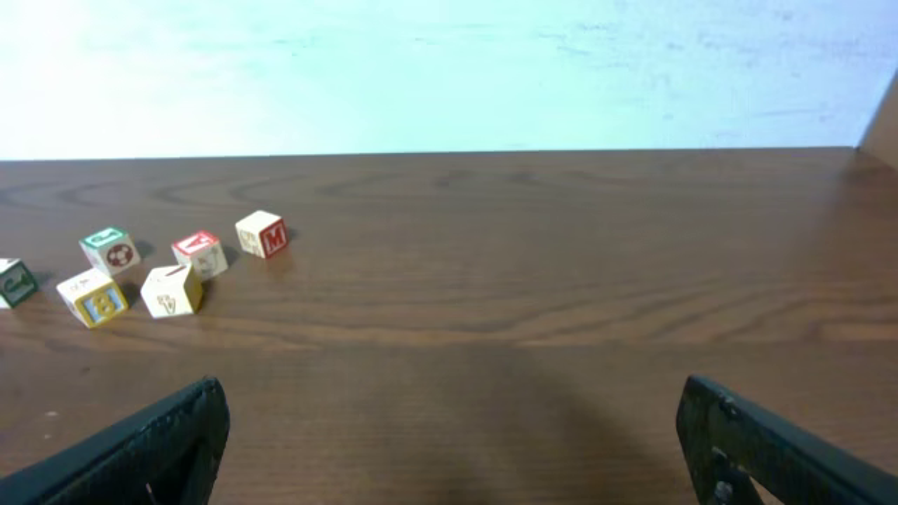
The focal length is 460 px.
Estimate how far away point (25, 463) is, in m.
0.257
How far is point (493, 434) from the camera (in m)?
0.267
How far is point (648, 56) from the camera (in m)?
0.529
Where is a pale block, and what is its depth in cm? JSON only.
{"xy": [173, 285], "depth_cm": 33.9}
